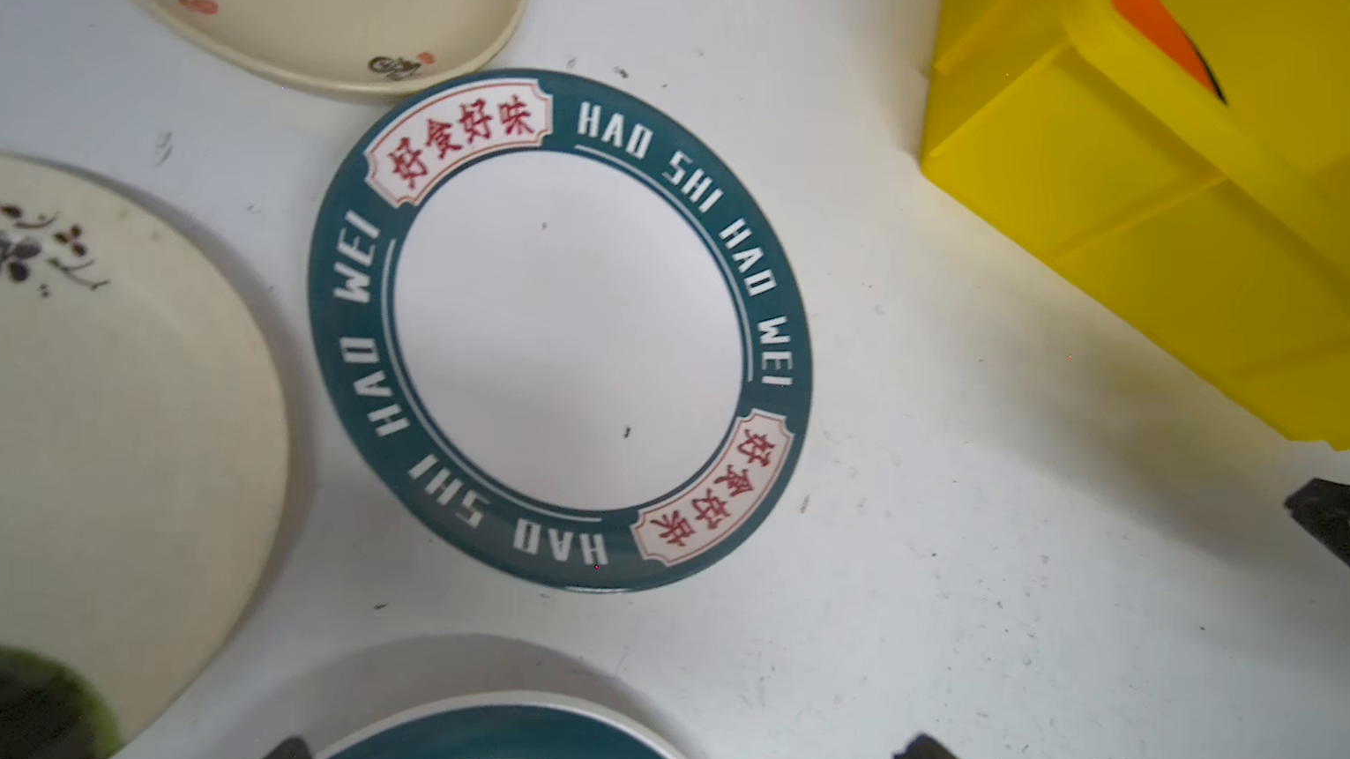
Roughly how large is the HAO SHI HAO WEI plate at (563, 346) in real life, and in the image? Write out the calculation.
True size ≈ 17.7 cm
Edge pixels: (397, 109), (725, 553)
Size in the image = √((725 - 397)² + (553 - 109)²) = 552 px
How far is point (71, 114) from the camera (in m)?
0.178
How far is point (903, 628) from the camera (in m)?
0.239
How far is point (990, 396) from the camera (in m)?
0.296
